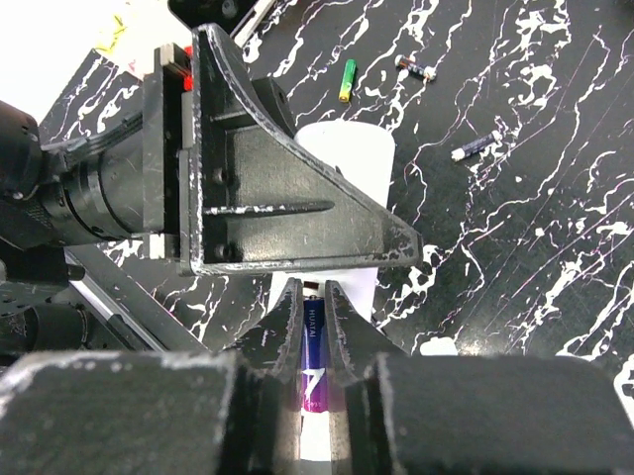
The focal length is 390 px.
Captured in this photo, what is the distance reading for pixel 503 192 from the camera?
331mm

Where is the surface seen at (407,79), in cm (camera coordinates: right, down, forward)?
(8.5, -16.0, 38.0)

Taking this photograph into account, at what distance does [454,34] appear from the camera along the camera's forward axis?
1.234 feet

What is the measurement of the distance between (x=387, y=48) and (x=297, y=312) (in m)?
0.36

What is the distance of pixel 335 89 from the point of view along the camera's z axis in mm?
402

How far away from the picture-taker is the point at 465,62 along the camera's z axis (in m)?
0.37

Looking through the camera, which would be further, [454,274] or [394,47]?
[394,47]

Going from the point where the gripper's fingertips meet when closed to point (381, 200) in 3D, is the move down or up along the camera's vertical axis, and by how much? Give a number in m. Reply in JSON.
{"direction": "up", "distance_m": 0.036}

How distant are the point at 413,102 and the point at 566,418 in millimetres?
379

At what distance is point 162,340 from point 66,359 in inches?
15.92

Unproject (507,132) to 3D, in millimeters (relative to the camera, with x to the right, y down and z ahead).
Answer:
(165, -97, 341)

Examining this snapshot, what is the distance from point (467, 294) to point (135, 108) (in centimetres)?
44.2

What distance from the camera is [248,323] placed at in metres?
0.38

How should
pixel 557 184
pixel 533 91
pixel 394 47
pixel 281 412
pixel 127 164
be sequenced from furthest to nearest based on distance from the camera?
pixel 394 47 > pixel 533 91 > pixel 557 184 > pixel 127 164 > pixel 281 412

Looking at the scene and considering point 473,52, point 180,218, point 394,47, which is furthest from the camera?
point 394,47

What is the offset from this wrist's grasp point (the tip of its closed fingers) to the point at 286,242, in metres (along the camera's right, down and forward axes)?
(-0.011, -0.019, 0.002)

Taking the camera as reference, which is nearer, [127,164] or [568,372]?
[568,372]

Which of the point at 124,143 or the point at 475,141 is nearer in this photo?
the point at 124,143

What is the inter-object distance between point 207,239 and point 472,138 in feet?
0.94

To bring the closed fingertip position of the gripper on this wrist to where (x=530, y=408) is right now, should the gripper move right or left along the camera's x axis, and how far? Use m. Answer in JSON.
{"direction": "right", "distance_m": 0.019}

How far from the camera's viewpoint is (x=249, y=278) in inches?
15.17

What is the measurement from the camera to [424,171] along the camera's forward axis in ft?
1.17

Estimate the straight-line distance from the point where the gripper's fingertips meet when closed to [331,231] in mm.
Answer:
24

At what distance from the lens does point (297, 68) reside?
42.2 centimetres

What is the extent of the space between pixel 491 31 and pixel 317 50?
0.574 ft

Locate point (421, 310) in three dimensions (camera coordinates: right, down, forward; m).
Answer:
(0.086, 0.058, 0.331)

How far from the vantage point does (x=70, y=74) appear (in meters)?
0.53
